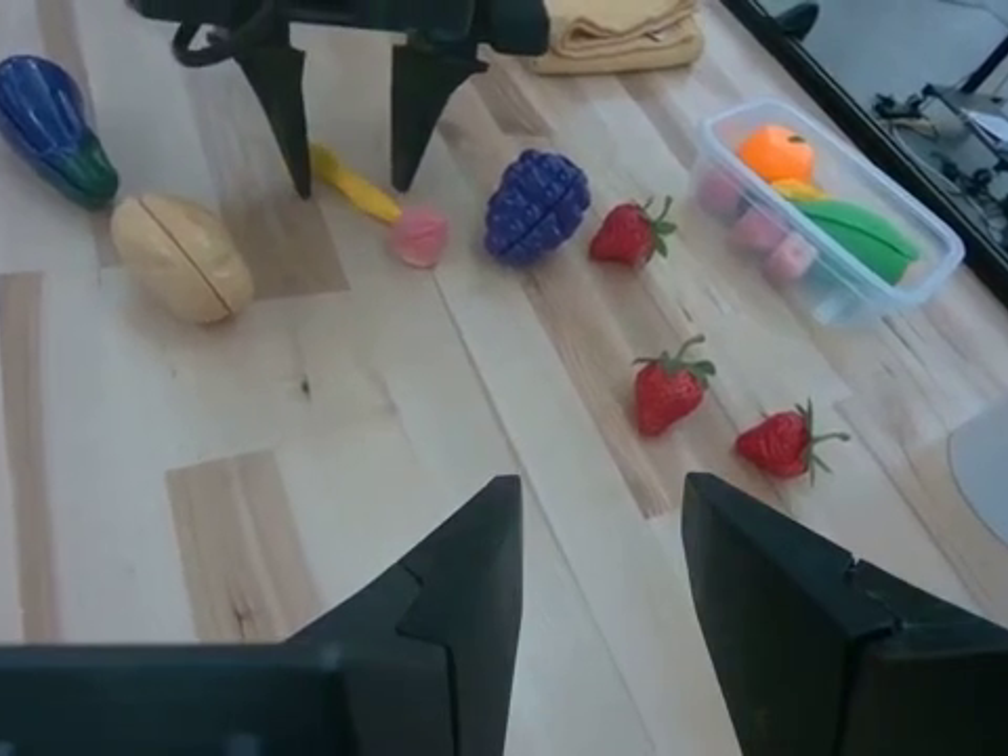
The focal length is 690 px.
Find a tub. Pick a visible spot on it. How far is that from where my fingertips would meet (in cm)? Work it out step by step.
Where the fingertips would meet: pixel (605, 499), depth ≈ 10.9 cm
Tub: pixel (832, 213), depth ≈ 43.3 cm
Forward = object depth - fingertip depth = 43.3 - 10.9 = 32.4 cm
Right of the fingertips ≈ 17.6 cm
Down from the fingertips ≈ -12.6 cm
Straight-line distance = sqrt(forward^2 + right^2 + down^2) = sqrt(32.4^2 + 17.6^2 + (-12.6)^2) = 39.0 cm
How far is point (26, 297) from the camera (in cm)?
26.4
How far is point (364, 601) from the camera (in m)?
0.066
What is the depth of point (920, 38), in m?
3.679
